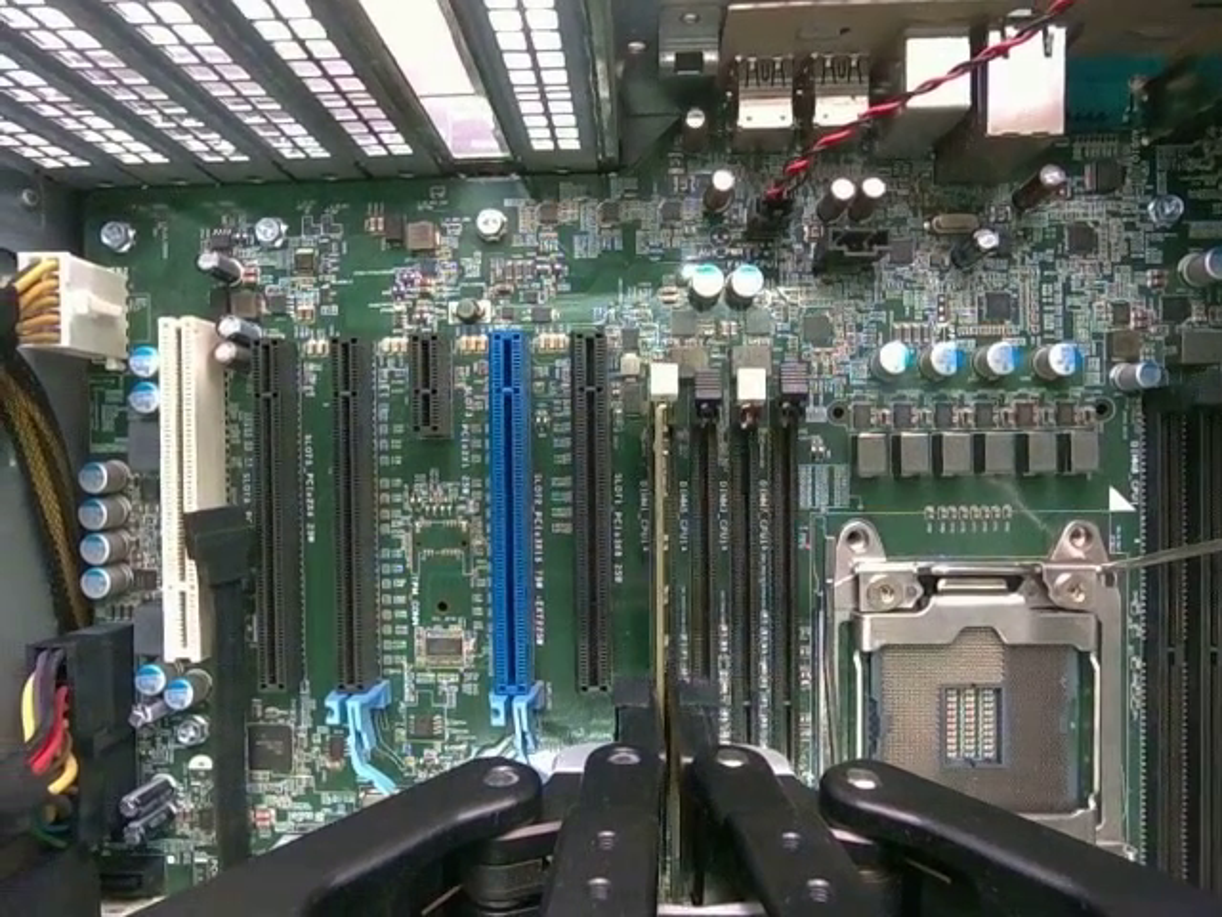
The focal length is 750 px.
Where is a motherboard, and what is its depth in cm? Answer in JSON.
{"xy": [562, 438], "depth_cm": 19.5}
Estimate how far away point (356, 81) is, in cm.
14.8
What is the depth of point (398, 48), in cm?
13.7
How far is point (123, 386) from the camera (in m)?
0.200
